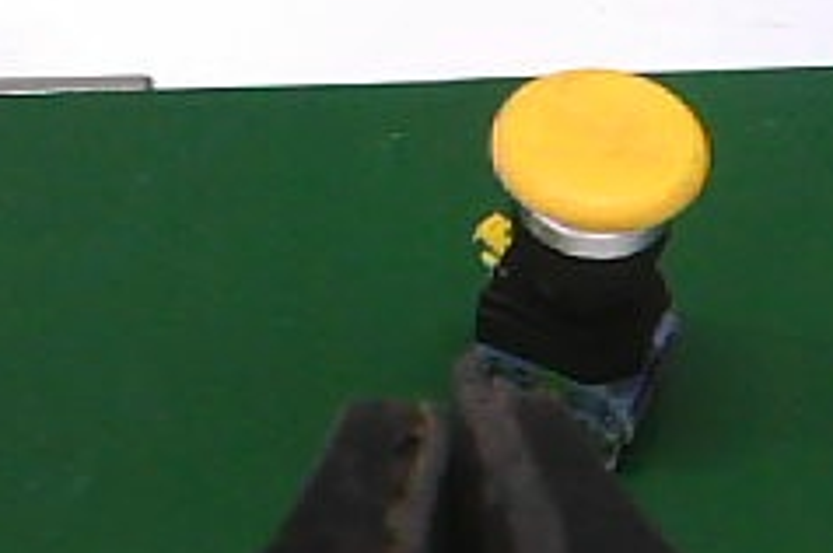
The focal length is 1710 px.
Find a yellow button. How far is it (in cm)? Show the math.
Pixel: (596, 145)
Edges: (491, 152), (708, 152)
Size in pixels = 708 − 491 = 217 px
Actual size ≈ 3.9 cm
Depth = focal length × actual size ÷ size in pixels = 1710 × 3.9 ÷ 217 = 30.7 cm
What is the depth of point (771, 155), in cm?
40.5
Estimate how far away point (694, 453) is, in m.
0.343
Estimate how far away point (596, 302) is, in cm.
31.8
